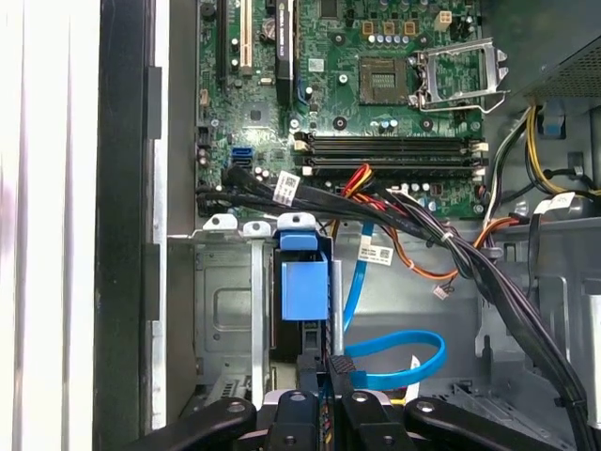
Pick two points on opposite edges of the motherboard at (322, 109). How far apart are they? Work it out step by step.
True size: about 24.0 cm
Edges: (197, 109), (479, 109)
Size in the image = 479 - 197 = 282 px
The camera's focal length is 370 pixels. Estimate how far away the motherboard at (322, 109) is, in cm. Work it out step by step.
Distance from the camera = focal length * true size / size in the image = 370 * 24.0 / 282 = 31.5 cm
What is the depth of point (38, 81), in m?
0.326
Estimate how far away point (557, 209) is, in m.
0.236
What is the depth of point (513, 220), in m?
0.288
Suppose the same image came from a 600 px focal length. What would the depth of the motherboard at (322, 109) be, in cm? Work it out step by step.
Distance from the camera = focal length * true size / size in the image = 600 * 24.0 / 282 = 51.1 cm
